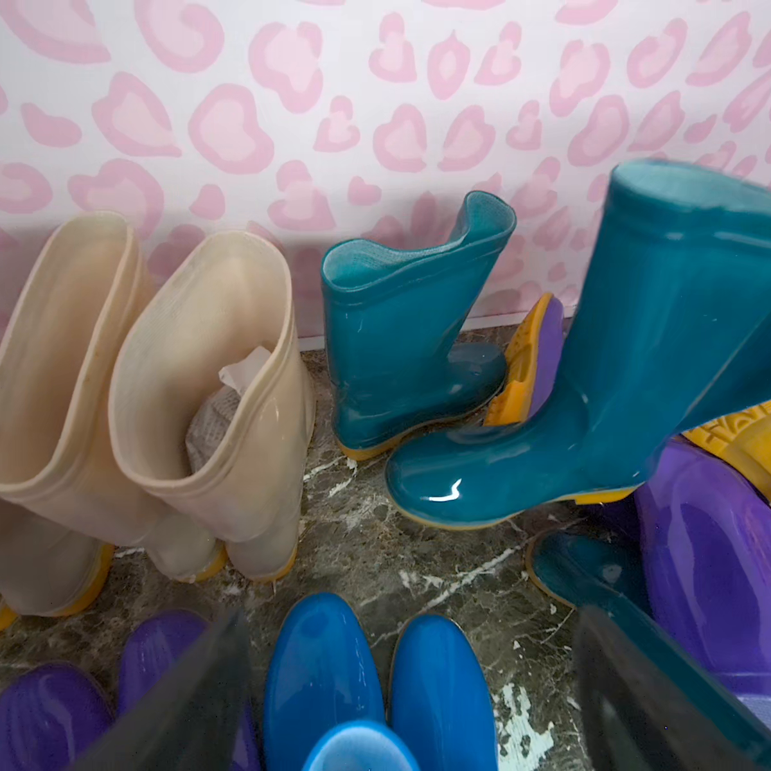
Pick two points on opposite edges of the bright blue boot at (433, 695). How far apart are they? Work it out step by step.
Physical size ≈ 8.0 cm
Endpoints: (390, 700), (487, 690)
Apparent size = √((487 − 390)² + (700 − 690)²) = 98 px
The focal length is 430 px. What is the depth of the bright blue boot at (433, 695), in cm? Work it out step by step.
Distance = focal length × physical size ÷ apparent size = 430 × 8.0 ÷ 98 = 35.1 cm
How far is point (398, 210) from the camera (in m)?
0.492
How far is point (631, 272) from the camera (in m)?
0.217
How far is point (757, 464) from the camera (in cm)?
40.0
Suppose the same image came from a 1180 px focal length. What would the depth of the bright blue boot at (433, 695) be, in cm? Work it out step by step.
Distance = focal length × physical size ÷ apparent size = 1180 × 8.0 ÷ 98 = 96.3 cm
